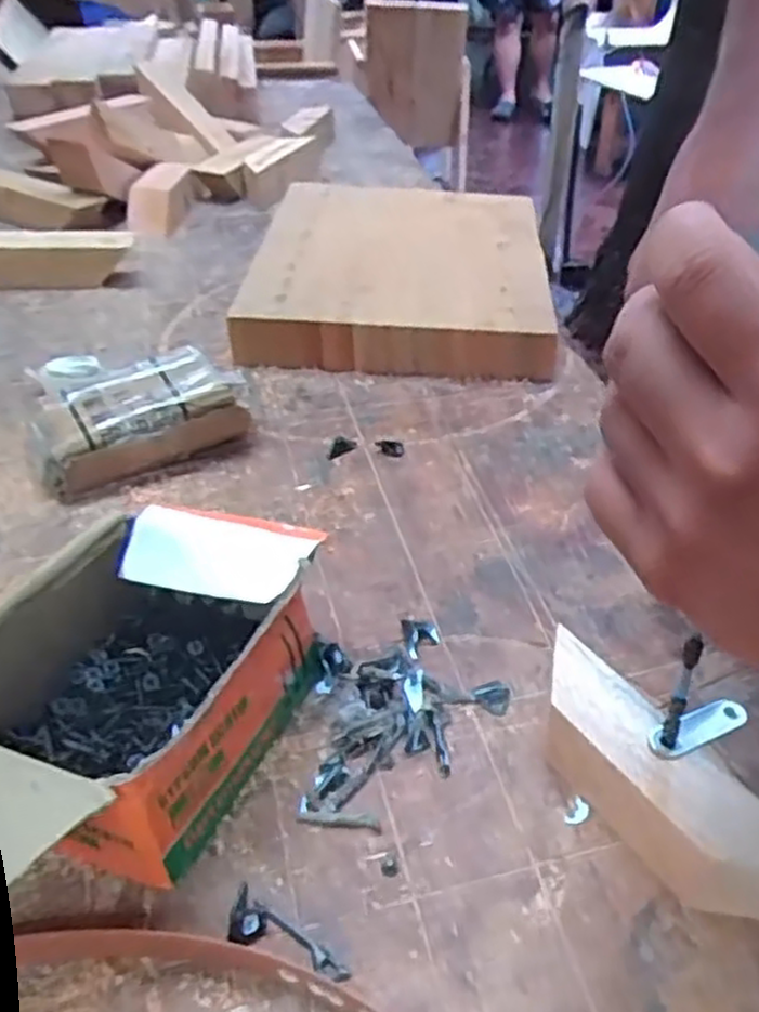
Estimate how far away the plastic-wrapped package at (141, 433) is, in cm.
52.3
